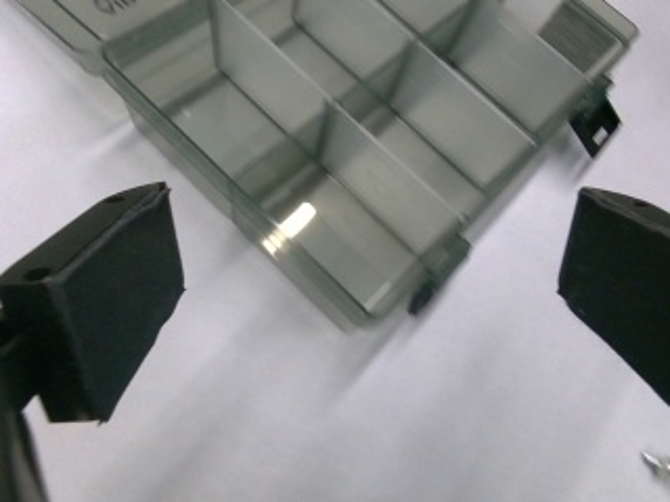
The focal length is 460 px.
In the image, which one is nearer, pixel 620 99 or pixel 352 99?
pixel 352 99

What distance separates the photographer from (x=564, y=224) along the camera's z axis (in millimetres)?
214

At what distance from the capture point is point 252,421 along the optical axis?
162 millimetres

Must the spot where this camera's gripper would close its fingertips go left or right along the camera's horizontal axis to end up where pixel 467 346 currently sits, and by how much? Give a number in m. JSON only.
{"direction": "right", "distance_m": 0.048}

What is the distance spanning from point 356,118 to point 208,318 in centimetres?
10.7

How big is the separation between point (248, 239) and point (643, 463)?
7.35 inches

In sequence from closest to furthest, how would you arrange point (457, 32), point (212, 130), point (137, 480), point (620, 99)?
point (137, 480) < point (212, 130) < point (457, 32) < point (620, 99)

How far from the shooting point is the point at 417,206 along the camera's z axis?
0.168 meters

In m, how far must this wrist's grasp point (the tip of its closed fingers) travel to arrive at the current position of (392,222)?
0.083

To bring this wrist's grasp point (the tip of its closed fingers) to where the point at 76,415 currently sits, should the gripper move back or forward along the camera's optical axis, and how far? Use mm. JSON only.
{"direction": "back", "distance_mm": 37}

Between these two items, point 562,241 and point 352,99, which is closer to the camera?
point 352,99

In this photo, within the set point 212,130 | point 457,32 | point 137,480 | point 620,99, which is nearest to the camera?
point 137,480

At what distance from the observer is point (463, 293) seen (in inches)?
7.61

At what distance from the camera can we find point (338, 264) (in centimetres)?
18.7

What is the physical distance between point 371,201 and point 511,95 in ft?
0.322

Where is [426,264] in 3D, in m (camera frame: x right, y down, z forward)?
(0.031, 0.005, 0.152)

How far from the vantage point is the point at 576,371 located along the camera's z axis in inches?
7.51

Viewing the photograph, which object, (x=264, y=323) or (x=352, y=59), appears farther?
(x=352, y=59)

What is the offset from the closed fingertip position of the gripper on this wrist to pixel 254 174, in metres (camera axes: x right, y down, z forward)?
(-0.035, -0.021, 0.048)

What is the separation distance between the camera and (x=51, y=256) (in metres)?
0.067

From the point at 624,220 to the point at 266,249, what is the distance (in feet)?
0.417

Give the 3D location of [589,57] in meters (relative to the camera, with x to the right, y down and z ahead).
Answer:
(0.130, -0.099, 0.228)

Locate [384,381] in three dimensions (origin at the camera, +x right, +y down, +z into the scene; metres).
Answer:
(0.019, 0.051, 0.175)

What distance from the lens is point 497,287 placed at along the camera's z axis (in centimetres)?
19.7

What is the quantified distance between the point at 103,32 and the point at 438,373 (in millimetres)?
190

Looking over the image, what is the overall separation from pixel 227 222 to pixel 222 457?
87mm

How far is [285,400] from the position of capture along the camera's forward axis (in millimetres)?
166
